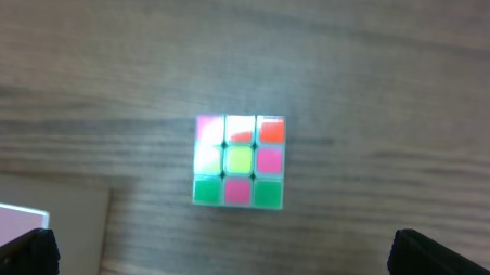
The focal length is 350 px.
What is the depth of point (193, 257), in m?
0.267
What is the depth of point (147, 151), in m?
0.275
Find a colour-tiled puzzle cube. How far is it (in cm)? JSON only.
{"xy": [239, 140], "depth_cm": 21.5}
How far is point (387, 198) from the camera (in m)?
0.261
